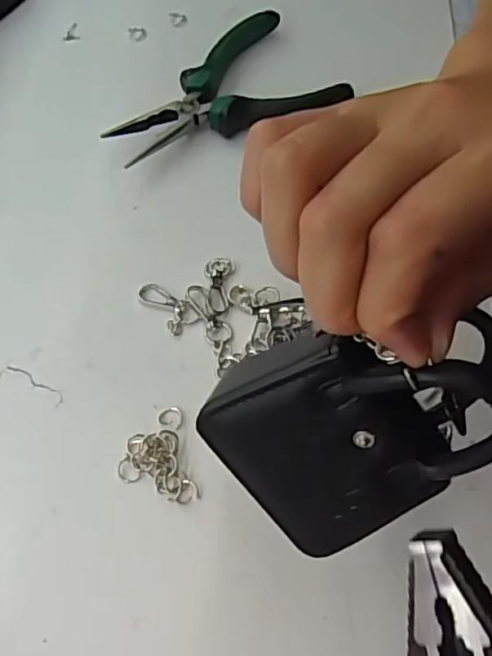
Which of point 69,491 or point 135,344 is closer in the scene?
point 69,491

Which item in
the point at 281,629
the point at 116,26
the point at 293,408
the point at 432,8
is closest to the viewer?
the point at 293,408

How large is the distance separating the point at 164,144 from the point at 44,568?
26.3 cm

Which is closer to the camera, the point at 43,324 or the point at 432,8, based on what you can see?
the point at 43,324

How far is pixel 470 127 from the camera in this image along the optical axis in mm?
159

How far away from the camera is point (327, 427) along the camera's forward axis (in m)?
0.195

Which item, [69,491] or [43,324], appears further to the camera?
[43,324]

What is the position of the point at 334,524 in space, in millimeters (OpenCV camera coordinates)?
(33, 73, 211)

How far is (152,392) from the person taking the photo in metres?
0.306

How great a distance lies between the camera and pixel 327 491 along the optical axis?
20.5 cm

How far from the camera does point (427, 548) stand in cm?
14.8

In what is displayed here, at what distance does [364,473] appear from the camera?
0.199 metres

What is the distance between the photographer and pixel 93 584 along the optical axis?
258 mm

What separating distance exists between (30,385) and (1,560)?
9.3 centimetres

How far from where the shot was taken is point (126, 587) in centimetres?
25.8

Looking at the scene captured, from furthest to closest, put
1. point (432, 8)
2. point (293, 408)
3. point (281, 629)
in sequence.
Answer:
point (432, 8) → point (281, 629) → point (293, 408)

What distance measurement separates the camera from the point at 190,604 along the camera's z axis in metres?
0.254

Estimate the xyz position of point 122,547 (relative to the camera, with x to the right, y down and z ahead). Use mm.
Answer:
(-59, 106, 266)

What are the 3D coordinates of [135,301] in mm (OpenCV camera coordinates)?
(-65, -15, 333)

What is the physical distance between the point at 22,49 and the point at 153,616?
16.40 inches

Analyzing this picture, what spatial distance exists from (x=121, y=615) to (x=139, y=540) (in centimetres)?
3.4
